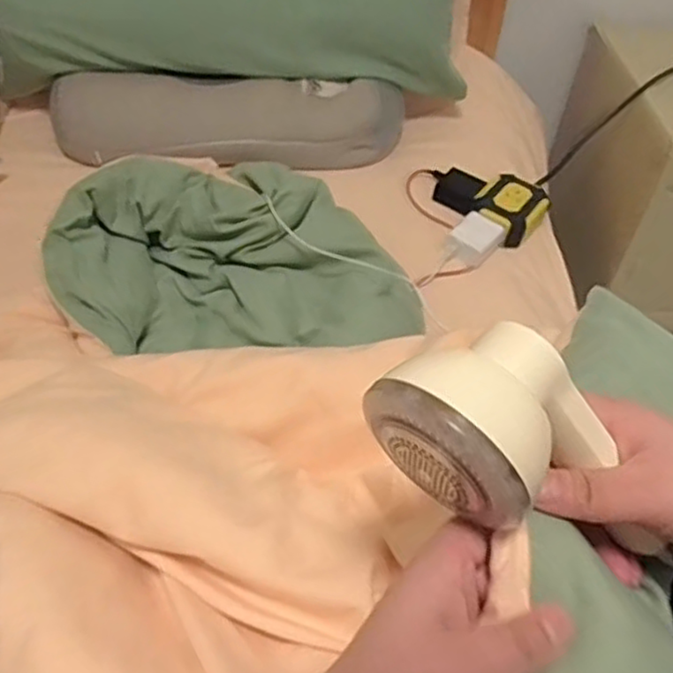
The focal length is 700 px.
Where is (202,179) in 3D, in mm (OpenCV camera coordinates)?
(-164, -192, 852)

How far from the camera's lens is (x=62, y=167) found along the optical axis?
97.3 centimetres

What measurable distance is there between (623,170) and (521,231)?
0.455 m

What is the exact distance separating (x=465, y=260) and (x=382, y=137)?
25.0 centimetres

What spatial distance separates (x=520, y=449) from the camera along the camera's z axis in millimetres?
286

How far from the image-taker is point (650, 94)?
3.767 feet

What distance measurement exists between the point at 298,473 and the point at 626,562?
0.263 meters

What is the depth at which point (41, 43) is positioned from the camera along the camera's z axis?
931 millimetres

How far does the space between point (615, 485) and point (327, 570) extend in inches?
7.52

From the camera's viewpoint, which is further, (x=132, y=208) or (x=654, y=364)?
(x=132, y=208)

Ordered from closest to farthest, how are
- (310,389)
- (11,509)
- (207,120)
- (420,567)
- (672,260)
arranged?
(420,567) < (11,509) < (310,389) < (207,120) < (672,260)

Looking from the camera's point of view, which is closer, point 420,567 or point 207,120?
point 420,567

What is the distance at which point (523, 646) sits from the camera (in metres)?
0.271

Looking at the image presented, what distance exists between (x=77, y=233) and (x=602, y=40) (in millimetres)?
1027

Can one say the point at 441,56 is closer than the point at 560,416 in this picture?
No

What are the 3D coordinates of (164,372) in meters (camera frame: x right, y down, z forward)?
(-0.147, 0.031, 0.596)

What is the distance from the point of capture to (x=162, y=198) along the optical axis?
0.822 m

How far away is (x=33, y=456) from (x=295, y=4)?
74.5cm

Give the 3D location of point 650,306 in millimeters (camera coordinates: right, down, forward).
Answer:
(574, -56, 1274)

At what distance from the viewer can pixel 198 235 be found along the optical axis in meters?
0.831

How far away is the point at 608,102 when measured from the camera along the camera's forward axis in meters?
1.298

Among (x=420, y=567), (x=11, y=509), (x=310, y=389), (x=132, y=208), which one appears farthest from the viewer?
(x=132, y=208)

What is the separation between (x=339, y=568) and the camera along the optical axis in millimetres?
427
